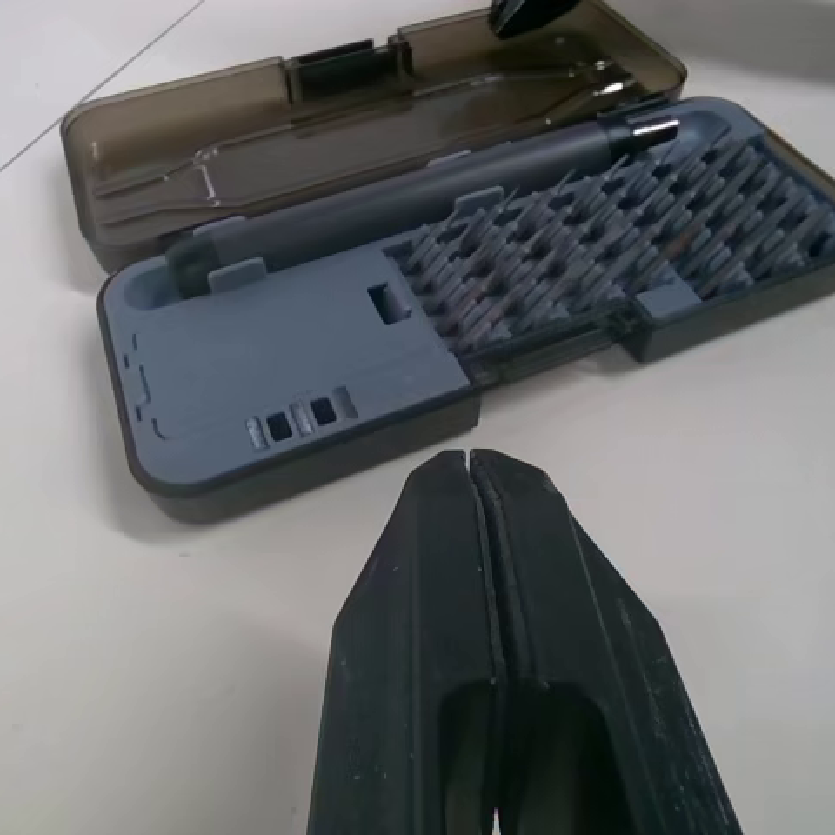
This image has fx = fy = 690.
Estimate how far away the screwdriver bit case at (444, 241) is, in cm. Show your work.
Real size: about 20.0 cm
Endpoints: (101, 322), (804, 158)
Size in pixels = sqrt((804 - 101)^2 + (322 - 158)^2) = 722 px
Depth = focal length * real size / size in pixels = 690 * 20.0 / 722 = 19.1 cm
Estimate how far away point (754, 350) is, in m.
0.178
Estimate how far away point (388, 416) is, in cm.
15.3
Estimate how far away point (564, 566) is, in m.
0.068
